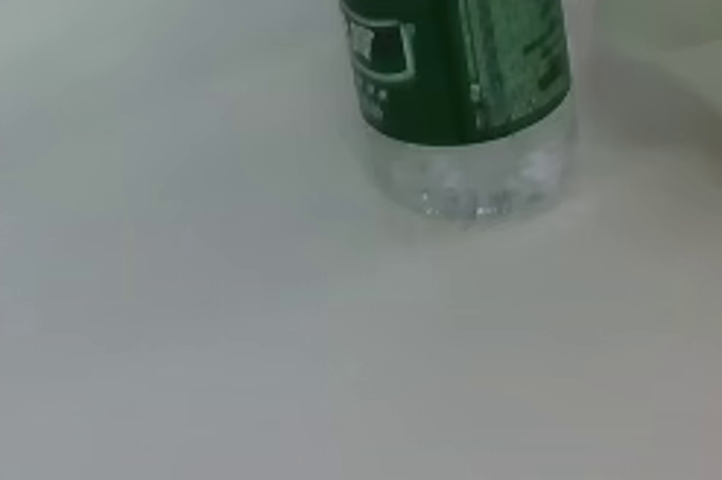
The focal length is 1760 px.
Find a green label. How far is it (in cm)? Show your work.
Pixel: (460, 51)
Edge pixels: (354, 62), (563, 24)
Size in the image = √((563 - 354)² + (62 - 24)²) = 212 px
Real size ≈ 5.6 cm
Distance = focal length × real size / size in the image = 1760 × 5.6 / 212 = 46.5 cm
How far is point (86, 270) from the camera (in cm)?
51.9
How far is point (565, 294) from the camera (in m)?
0.461
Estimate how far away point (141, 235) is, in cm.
52.8
